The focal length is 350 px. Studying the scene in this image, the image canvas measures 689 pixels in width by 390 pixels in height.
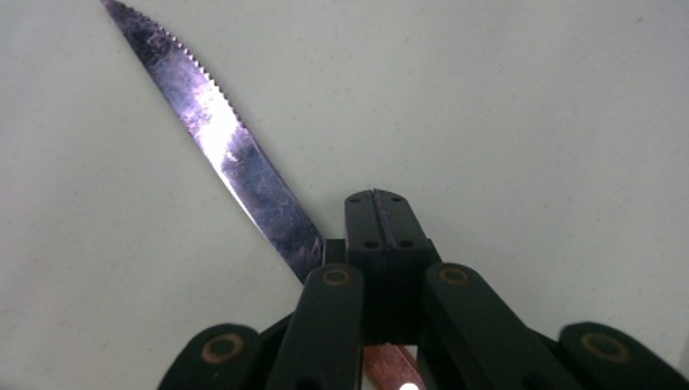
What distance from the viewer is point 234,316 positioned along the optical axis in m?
0.112

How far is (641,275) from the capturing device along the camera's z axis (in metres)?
0.126

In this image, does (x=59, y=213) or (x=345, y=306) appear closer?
(x=345, y=306)

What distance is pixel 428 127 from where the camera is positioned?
0.404 feet

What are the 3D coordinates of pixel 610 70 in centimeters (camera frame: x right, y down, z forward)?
(9.9, -4.7, 13.1)

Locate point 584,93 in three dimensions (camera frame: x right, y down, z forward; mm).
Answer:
(88, -38, 129)

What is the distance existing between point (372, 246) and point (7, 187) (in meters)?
0.115

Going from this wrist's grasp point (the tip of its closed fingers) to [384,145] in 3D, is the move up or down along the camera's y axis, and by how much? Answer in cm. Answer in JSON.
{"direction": "up", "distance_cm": 2.5}

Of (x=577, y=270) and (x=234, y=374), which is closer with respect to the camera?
(x=234, y=374)

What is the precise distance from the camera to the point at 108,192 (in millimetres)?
111

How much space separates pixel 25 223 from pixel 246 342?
0.097m

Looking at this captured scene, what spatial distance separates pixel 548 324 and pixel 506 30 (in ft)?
0.350

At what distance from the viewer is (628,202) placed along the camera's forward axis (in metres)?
0.127

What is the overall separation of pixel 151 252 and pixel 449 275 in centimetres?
9.1

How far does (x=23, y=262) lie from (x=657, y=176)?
0.216 m

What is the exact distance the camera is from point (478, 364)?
5.2 cm

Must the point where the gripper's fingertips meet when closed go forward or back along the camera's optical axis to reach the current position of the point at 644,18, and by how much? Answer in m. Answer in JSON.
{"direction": "forward", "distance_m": 0.020}

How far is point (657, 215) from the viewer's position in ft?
0.420

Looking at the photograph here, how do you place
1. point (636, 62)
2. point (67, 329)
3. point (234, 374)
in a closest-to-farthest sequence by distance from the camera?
1. point (234, 374)
2. point (67, 329)
3. point (636, 62)

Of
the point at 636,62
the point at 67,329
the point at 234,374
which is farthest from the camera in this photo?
the point at 636,62

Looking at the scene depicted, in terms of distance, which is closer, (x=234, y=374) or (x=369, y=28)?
(x=234, y=374)

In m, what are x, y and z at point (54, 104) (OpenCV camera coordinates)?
(-0.092, -0.029, 0.111)

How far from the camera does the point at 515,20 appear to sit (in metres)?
0.129

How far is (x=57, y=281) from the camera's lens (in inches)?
4.21

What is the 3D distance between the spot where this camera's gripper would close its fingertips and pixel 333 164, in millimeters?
23

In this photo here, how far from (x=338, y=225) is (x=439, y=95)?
0.061 meters

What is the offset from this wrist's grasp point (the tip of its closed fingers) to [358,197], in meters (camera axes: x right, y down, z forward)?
(-0.005, -0.007, 0.000)
